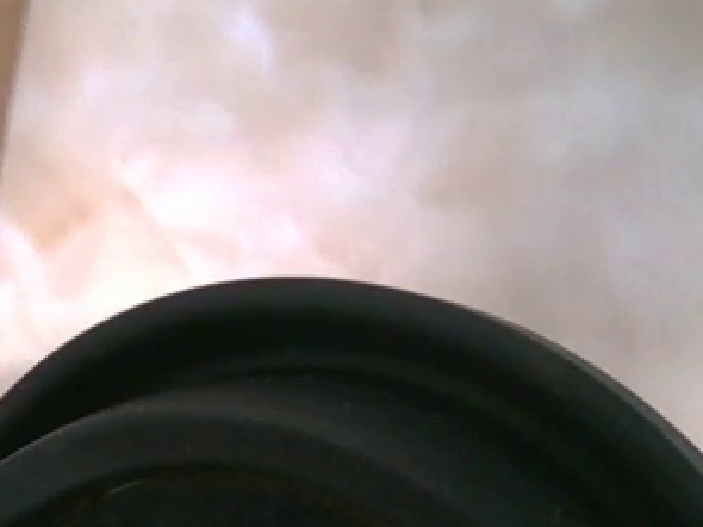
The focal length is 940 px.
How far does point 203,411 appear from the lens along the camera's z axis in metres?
0.067

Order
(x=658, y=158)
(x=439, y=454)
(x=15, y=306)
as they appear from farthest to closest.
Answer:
(x=15, y=306) > (x=658, y=158) > (x=439, y=454)

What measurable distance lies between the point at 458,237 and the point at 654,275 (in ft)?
0.146

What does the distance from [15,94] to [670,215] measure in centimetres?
17.2

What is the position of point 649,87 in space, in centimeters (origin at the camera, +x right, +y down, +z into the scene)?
(6.6, -3.9, 21.9)

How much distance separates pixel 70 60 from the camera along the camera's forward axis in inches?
10.08

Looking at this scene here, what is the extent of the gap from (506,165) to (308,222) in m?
0.049

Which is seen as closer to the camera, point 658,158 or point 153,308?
point 153,308

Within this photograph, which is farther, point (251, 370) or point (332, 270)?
point (332, 270)

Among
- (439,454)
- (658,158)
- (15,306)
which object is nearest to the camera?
(439,454)

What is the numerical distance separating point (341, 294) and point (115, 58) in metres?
0.194

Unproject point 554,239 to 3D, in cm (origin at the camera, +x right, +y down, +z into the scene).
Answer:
(4.6, -0.5, 21.9)

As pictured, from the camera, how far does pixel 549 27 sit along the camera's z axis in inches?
8.92

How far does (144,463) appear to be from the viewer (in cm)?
6.7

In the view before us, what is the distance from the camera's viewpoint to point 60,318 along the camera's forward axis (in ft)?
0.810

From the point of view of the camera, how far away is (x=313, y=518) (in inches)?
2.64

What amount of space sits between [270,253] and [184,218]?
0.083 feet

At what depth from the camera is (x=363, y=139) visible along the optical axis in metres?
0.234

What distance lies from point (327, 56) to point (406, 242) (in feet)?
0.166

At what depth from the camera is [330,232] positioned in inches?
9.15

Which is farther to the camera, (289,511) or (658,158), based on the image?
(658,158)

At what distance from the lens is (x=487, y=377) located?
75mm

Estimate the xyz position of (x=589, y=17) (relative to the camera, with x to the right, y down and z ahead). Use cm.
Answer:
(5.4, -5.5, 22.5)
